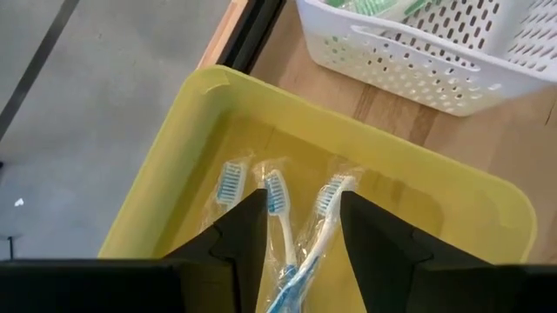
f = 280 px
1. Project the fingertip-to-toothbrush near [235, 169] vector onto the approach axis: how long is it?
About 0.087 m.
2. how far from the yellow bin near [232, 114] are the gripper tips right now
About 0.120 m.
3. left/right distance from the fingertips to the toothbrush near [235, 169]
0.042 m to the left.
